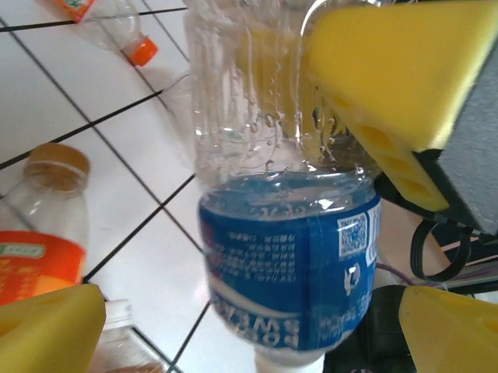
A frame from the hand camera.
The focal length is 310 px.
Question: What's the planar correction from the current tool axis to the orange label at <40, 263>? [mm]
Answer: left: 111 / down: 36

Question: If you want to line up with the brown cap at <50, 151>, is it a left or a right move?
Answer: left

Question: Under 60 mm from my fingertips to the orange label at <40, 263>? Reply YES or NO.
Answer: NO

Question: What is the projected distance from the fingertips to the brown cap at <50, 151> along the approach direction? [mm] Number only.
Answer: 128

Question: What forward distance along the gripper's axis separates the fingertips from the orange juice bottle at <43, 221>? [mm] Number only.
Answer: 120

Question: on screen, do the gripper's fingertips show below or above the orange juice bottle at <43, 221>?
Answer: below

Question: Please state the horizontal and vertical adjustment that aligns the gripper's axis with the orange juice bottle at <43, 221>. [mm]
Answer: left: 152 / down: 49

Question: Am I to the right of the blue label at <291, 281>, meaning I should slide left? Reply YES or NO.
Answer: NO

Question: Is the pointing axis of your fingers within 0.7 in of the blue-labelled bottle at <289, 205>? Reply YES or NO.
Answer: NO

